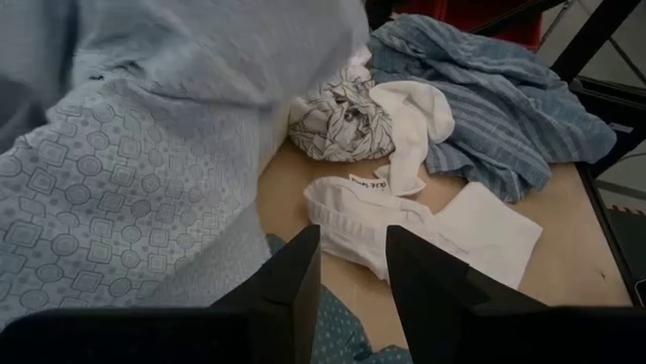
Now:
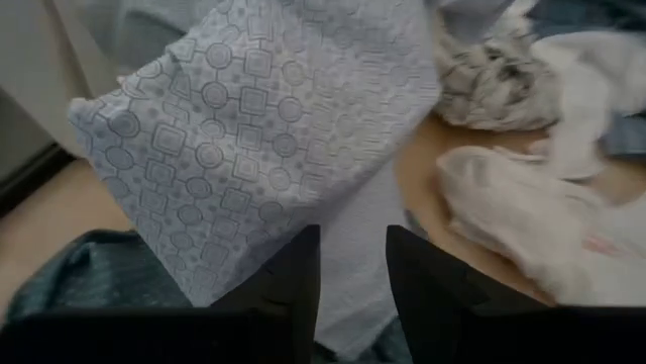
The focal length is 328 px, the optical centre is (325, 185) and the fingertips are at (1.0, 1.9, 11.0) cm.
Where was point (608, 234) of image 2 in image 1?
[433, 236]
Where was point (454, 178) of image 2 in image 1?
[318, 205]
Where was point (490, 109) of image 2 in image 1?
[341, 144]
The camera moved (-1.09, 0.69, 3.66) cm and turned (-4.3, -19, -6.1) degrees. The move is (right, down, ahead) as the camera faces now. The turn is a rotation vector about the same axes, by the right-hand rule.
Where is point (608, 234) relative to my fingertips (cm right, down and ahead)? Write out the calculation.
Same point in image 1: (433, 236)
Lens distortion: too large to triangulate
Depth by eye ≈ 25.9 cm
Right of the camera ≈ 22.6 cm
Down from the camera ≈ 3.9 cm
Offset = (right, down, depth) - fingertips = (22.6, 3.9, 25.9) - (1.0, 1.9, 11.0) = (21.6, 2.0, 14.9) cm
Would the fingertips close on that exact spot? no
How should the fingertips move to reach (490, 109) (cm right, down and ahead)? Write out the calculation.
Same point in image 1: (341, 144)
Lens distortion: small
Without the rotation = (341, 144) rotated by (4.3, 19, 6.1) degrees = (463, 123)
Parallax in x = 463 - 490 = -27 px
Pixels from centre = 463 - 325 = 138 px
Depth = (focal length · move right - pixels from centre · move ahead) / parallax = (328 · (-1.09) - 138 · 3.66) / (-27) = (-357.52 - 505.08) / (-27) = -862.6 / (-27) = 31.9 cm
Right of the camera = (x - centre x) · depth / focal length = (490 - 325) · 31.9 / 328 = 16.0 cm
Down from the camera = (y - centre y) · depth / focal length = (109 - 185) · 31.9 / 328 = -7.4 cm
Offset = (right, down, depth) - fingertips = (16.0, -7.4, 31.9) - (1.0, 1.9, 11.0) = (15.0, -9.3, 20.9) cm
Would the fingertips close on that exact spot? no
